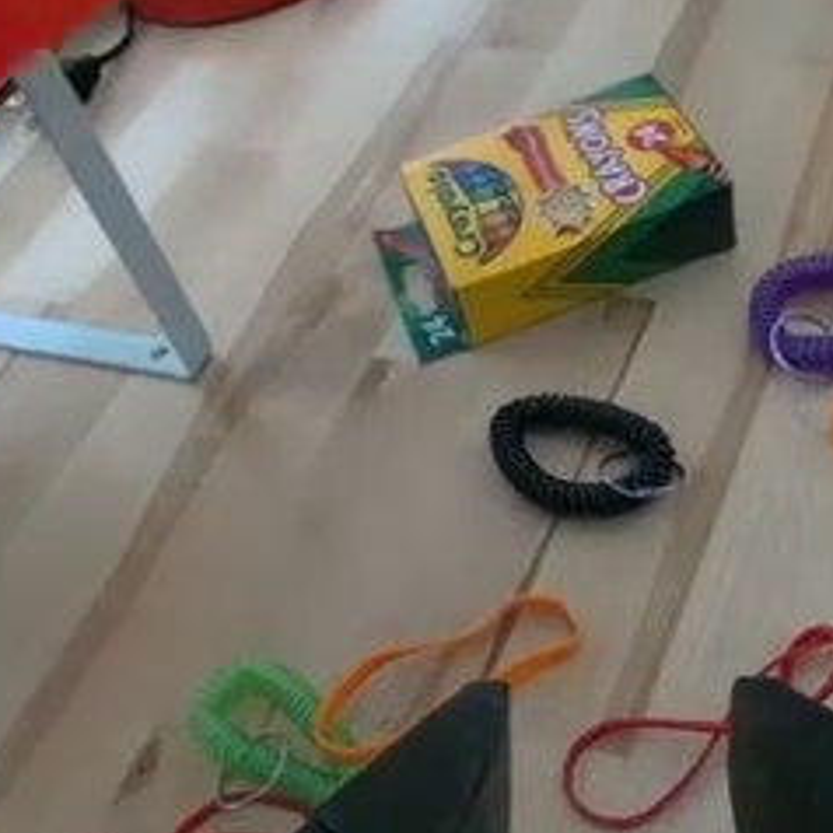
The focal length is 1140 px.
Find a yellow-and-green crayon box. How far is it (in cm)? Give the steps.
Position in the image: (568, 201)
Edge pixels: (387, 276), (710, 149)
Size in the image = sqrt((710 - 387)^2 + (276 - 149)^2) = 347 px
True size: about 12.1 cm
Depth = focal length * true size / size in the image = 1140 * 12.1 / 347 = 39.8 cm
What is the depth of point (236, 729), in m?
0.308
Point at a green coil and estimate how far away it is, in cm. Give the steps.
Position in the image: (250, 757)
Edge pixels: (224, 774), (318, 696)
Size in the image = sqrt((318 - 224)^2 + (774 - 696)^2) = 122 px
True size: about 3.2 cm
Depth = focal length * true size / size in the image = 1140 * 3.2 / 122 = 29.9 cm
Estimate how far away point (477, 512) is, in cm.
34.0
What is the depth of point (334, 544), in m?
0.344
